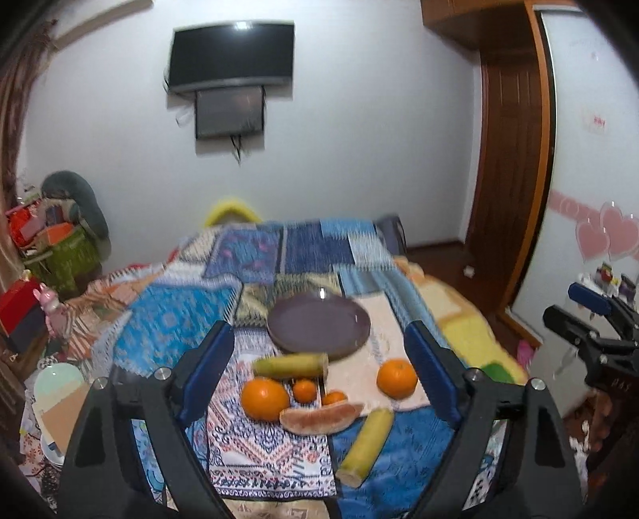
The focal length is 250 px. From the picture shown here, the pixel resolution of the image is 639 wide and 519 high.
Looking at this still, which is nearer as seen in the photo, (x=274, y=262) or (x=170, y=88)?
(x=274, y=262)

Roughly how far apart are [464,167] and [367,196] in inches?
42.10

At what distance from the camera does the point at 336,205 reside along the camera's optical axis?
1635 mm

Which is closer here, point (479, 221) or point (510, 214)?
point (510, 214)

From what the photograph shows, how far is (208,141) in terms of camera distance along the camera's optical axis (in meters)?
1.195

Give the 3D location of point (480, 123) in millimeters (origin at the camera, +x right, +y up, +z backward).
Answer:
(1440, 1210, -1623)

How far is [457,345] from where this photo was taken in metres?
0.401

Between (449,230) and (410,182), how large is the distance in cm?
74.9

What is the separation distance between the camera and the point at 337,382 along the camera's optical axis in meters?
0.340

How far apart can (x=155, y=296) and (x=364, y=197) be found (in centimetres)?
148.5

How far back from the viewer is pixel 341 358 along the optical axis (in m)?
0.383

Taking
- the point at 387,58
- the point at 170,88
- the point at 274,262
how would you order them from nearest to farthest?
the point at 274,262, the point at 170,88, the point at 387,58

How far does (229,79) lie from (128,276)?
1105 mm

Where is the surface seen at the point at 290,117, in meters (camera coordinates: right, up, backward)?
(-0.177, 0.829, -1.284)

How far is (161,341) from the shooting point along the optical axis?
351mm

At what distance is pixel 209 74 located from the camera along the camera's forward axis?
3.148 feet

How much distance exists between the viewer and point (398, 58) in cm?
126.1

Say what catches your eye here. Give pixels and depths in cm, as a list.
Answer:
- bare plate (320, 327): 44.7 cm
